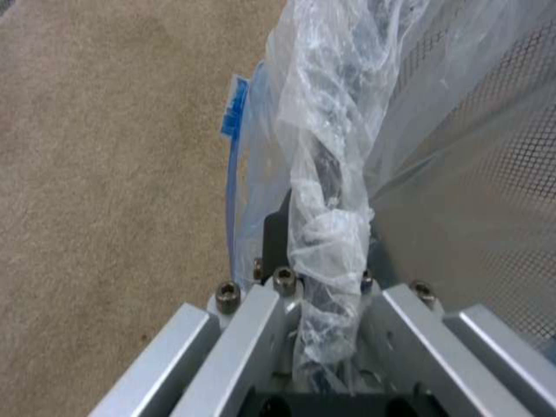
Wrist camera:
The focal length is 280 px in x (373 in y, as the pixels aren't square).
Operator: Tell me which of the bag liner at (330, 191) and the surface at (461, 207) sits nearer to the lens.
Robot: the bag liner at (330, 191)
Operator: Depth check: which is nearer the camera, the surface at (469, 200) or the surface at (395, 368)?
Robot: the surface at (395, 368)
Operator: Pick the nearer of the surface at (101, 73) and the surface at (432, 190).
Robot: the surface at (432, 190)
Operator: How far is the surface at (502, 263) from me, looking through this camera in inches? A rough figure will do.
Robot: 9 inches
